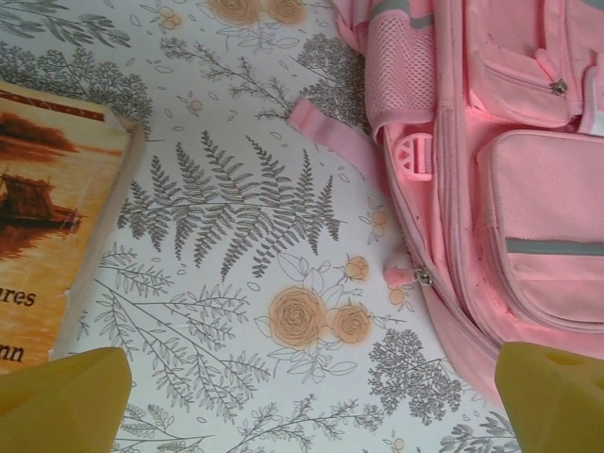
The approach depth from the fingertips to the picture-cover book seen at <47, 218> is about 0.10 metres.
